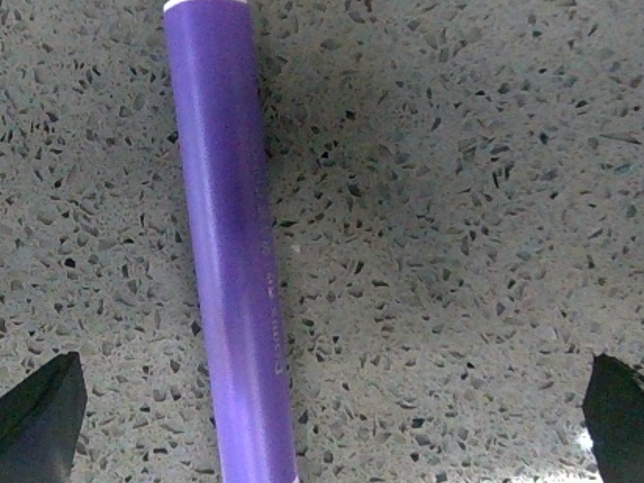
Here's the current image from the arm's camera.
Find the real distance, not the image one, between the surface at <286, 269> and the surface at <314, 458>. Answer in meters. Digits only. 0.041
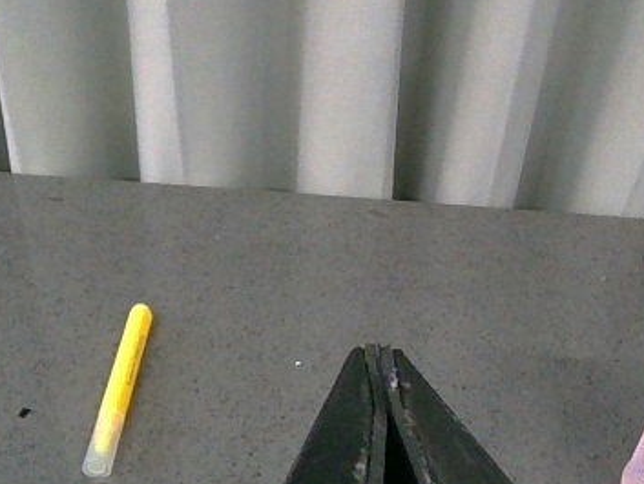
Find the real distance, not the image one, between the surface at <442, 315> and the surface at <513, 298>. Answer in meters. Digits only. 0.063
